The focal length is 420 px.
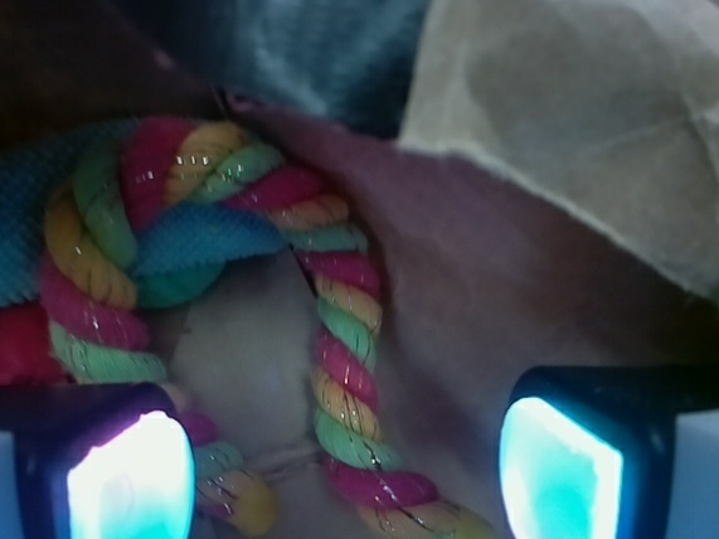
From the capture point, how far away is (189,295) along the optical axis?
11.9 centimetres

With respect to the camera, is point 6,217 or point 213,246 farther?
point 213,246

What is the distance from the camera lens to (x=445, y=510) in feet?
0.37

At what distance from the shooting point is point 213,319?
13.7cm

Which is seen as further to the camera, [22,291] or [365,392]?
[365,392]

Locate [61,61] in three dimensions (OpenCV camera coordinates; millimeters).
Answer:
(-72, -50, 89)

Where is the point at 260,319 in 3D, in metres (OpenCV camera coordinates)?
(-0.034, 0.017, 0.139)

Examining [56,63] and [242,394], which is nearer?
[56,63]

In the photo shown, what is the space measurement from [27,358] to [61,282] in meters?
0.02

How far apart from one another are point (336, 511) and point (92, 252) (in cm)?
11.0

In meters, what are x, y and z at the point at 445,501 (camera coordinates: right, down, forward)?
(0.025, 0.066, 0.118)

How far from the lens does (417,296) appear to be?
12.8 centimetres

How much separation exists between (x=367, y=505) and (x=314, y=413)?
3.4 cm

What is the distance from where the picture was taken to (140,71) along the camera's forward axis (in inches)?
3.82

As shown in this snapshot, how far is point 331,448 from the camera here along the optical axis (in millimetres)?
116

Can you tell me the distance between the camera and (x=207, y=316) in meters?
0.14

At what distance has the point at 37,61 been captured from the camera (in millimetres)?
87

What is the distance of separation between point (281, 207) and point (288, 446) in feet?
0.26

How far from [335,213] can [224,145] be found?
3.6 cm

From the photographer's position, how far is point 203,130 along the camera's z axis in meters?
0.10

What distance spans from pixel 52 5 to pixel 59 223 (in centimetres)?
4.8
